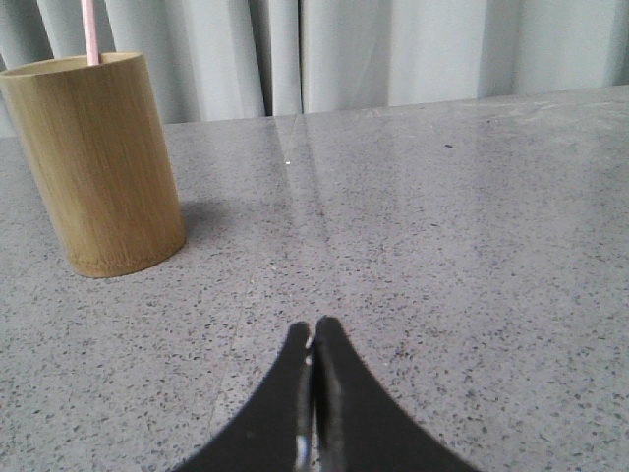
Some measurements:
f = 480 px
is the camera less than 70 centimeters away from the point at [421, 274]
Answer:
Yes
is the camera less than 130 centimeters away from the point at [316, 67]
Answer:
Yes
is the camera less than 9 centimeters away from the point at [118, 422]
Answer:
No
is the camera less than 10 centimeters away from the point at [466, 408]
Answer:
No
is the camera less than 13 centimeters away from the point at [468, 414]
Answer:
No
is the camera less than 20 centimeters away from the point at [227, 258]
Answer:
No
